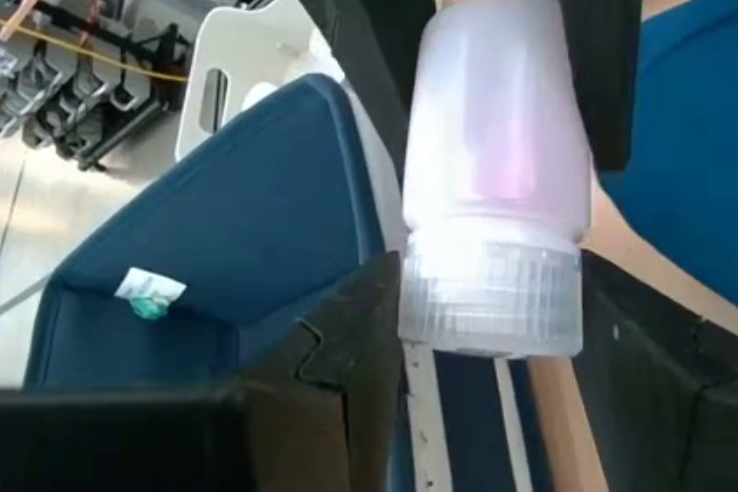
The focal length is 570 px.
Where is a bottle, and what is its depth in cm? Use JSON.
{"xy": [495, 209], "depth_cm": 9.3}
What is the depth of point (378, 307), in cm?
7.9
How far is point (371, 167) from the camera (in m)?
0.201
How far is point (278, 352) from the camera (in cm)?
6.6
